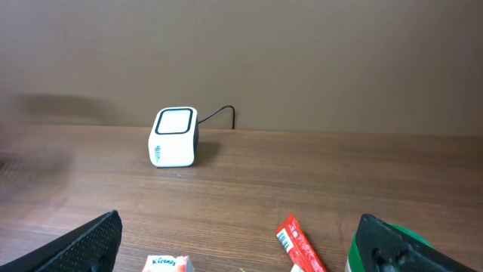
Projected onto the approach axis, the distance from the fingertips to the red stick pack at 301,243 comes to 5 in.
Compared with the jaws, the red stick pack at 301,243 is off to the right.
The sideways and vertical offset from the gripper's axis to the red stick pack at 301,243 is 3 in to the right and 6 in down.
